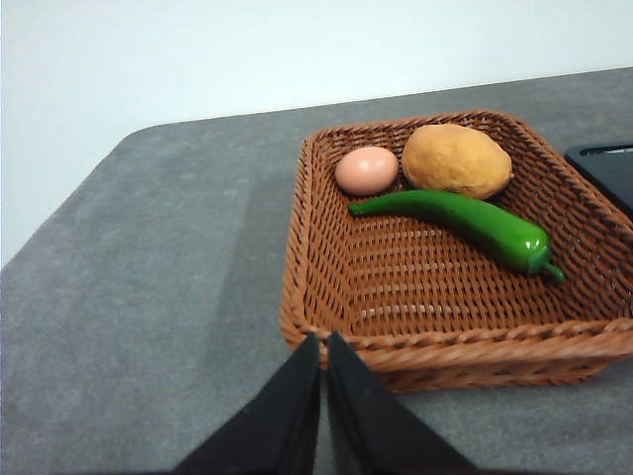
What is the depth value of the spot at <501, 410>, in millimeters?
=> That's 232 millimeters.
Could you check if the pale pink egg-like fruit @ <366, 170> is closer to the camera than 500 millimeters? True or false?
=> True
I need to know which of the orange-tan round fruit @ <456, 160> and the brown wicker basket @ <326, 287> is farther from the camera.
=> The orange-tan round fruit, it's more distant.
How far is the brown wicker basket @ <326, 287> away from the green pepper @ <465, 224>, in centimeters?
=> ~11.8 centimeters
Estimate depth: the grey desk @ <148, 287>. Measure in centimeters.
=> Depth: 35.2 centimeters.
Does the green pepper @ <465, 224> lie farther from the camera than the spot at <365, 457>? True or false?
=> True
